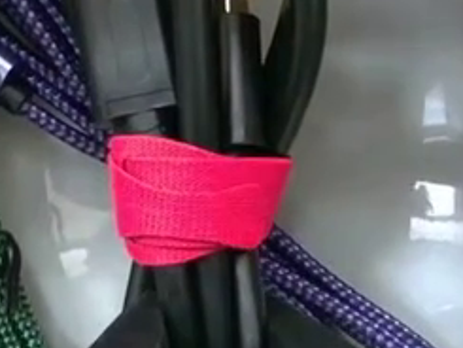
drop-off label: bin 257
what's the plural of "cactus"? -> Cacti or cactuses
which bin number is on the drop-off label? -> Bin 257
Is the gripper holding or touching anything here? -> I can't tell for sure; there are dark shapes at the bottom edge by the cables, but no clear grip is visible.
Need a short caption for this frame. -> A bundle of cables tied together on a shiny pale surface.
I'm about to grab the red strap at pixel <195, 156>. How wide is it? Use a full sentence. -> The span of the red strap at pixel <195, 156> from edge to edge is 1.6 centimeters.
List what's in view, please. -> Black cables with connectors, a bright pinkish-red strap, purple patterned cords, a bit of green patterned cord and a glossy grey surface.
